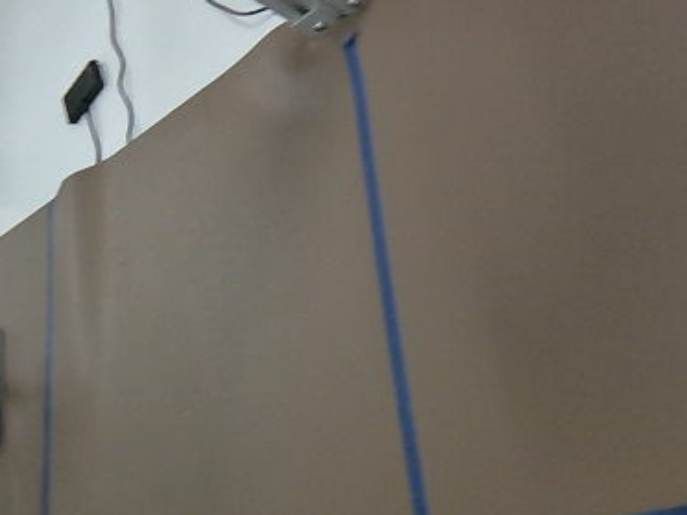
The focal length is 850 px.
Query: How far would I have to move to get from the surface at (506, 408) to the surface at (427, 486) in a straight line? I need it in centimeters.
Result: Around 6.8 cm.
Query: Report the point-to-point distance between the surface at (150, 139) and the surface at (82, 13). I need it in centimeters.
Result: I'd say 47.2 cm.
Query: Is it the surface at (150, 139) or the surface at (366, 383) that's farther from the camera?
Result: The surface at (150, 139) is the more distant one.
